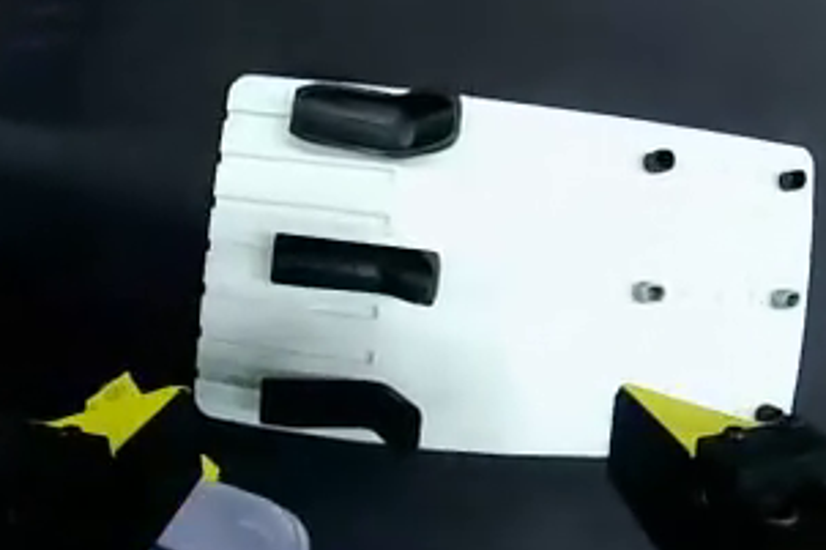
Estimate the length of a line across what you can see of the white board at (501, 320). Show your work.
Real size ≈ 15.6 cm
Edges: (486, 451), (527, 106)
Size in the image = √((527 − 486)² + (451 − 106)²) = 347 px
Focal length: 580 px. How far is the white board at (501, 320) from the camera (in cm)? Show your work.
Distance = focal length × real size / size in the image = 580 × 15.6 / 347 = 26.1 cm
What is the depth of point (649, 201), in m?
0.25
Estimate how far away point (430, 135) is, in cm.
22.4
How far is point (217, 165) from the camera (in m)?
0.25
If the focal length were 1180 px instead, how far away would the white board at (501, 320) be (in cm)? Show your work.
Distance = focal length × real size / size in the image = 1180 × 15.6 / 347 = 53.0 cm
